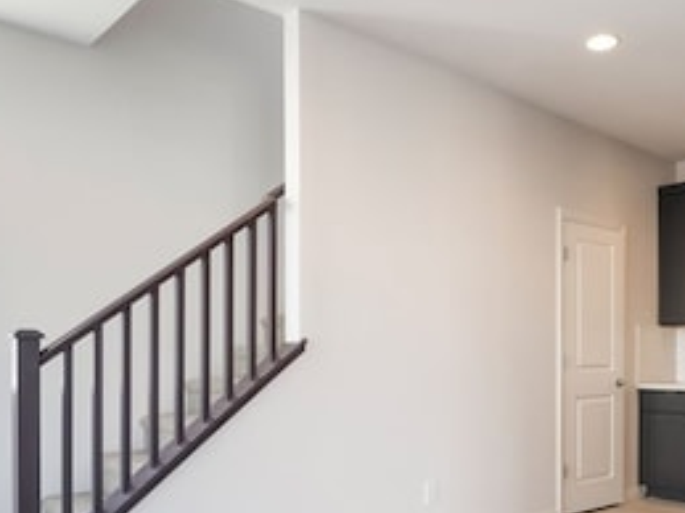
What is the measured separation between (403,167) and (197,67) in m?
1.45

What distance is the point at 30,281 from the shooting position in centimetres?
390

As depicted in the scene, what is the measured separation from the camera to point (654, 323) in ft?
18.4

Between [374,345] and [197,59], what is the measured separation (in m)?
2.08

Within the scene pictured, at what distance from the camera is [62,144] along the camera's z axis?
4.11 metres

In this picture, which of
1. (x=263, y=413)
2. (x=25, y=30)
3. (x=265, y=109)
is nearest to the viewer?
(x=263, y=413)

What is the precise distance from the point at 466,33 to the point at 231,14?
4.93ft

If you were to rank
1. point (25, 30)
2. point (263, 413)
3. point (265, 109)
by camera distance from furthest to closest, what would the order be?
point (265, 109), point (25, 30), point (263, 413)

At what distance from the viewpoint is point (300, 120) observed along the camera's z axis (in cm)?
368

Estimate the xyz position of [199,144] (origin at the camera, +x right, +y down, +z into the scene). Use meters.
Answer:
(-0.81, -0.63, 4.56)

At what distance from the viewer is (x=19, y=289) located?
387 cm

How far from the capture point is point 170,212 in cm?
440

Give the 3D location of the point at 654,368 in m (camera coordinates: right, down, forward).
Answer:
(2.57, 0.92, 5.55)

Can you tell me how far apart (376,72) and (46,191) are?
72.0 inches

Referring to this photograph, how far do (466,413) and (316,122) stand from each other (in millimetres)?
1848

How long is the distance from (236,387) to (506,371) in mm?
1849

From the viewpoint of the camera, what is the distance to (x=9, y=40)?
404 cm

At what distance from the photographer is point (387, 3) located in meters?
3.61

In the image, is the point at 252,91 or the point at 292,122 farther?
the point at 252,91

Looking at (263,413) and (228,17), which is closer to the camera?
(263,413)

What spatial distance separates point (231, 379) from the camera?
3330 millimetres

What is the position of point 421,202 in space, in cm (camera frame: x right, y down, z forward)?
(47, -29, 410)

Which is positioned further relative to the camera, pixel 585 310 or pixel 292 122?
pixel 585 310
